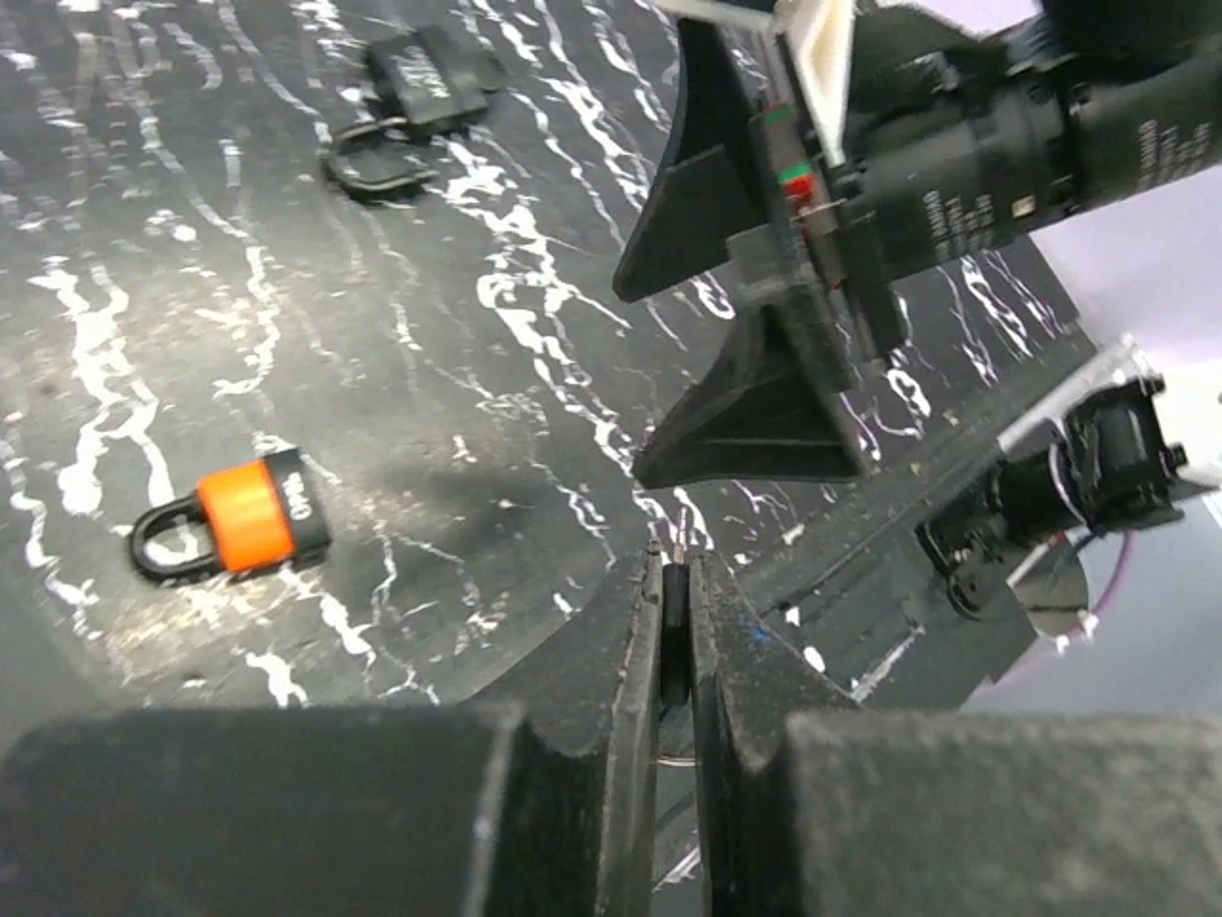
[INFO] the padlock seen at x=254, y=501 distance from lens: 34.3 centimeters.
[INFO] the padlock seen at x=254, y=501 width (real): 4.2 centimeters.
